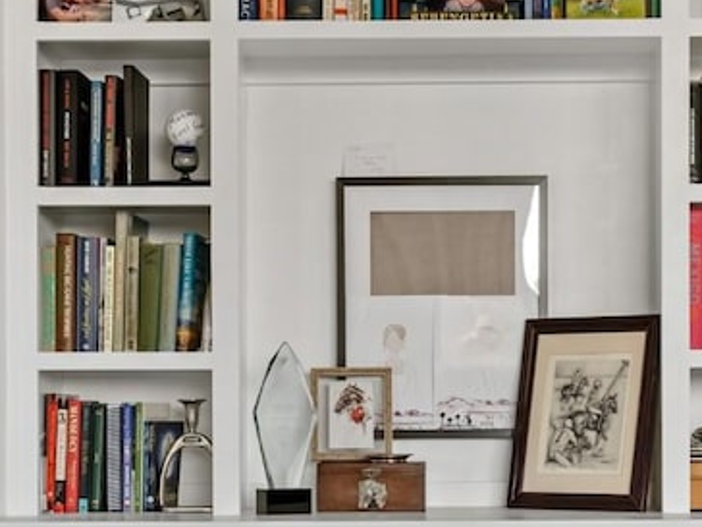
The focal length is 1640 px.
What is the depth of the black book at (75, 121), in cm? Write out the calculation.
Edge pixels: (74, 71), (74, 186)
Actual size ≈ 22.6 cm
Apparent size = 186 − 71 = 115 px
Depth = focal length × actual size / apparent size = 1640 × 22.6 / 115 = 322.3 cm
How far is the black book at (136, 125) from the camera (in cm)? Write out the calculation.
Edge pixels: (134, 66), (134, 186)
Actual size ≈ 24.0 cm
Apparent size = 186 − 66 = 120 px
Depth = focal length × actual size / apparent size = 1640 × 24.0 / 120 = 328.0 cm
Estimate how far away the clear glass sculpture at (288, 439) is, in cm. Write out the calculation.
Edge pixels: (284, 343), (284, 515)
Actual size ≈ 34.8 cm
Apparent size = 515 − 343 = 172 px
Depth = focal length × actual size / apparent size = 1640 × 34.8 / 172 = 331.8 cm
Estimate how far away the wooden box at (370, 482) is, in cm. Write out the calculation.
Edge pixels: (314, 485), (426, 485)
Actual size ≈ 21.7 cm
Apparent size = 426 − 314 = 112 px
Depth = focal length × actual size / apparent size = 1640 × 21.7 / 112 = 317.8 cm
